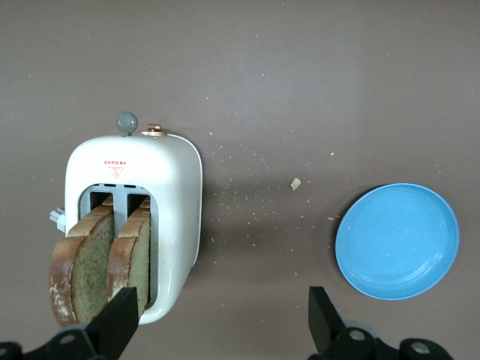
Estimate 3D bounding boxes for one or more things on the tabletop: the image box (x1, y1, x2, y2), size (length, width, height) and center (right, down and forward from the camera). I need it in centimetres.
- blue plate: [336, 183, 460, 300]; [19.4, 18.8, 2.0]; [25.8, 10.3, 47.7] cm

